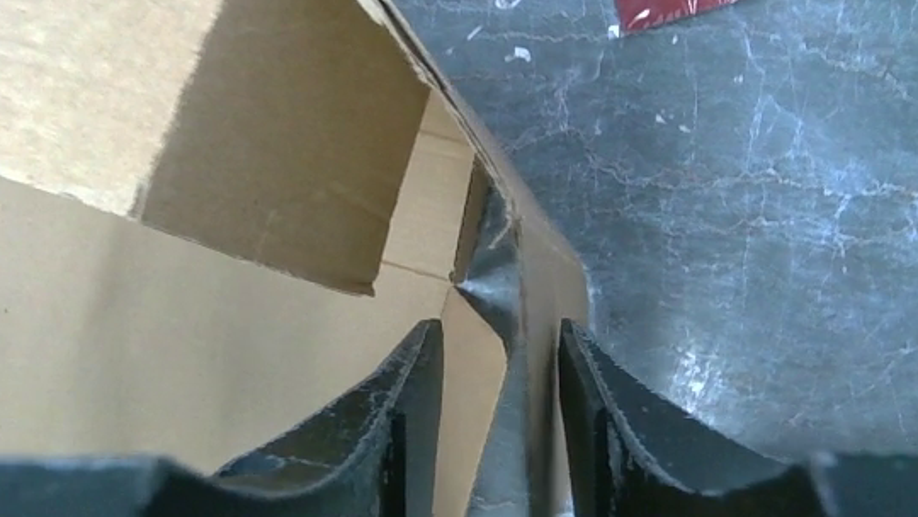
Q: Which half of the photo should I crop off to keep the part of the cardboard at pixel <116, 145>, left or right?
[a] right
[b] left
A: [a] right
Q: With x increasing rightward, is the step dx from the cardboard at pixel <116, 145> to the image centre positive?
[a] yes
[b] no
A: [a] yes
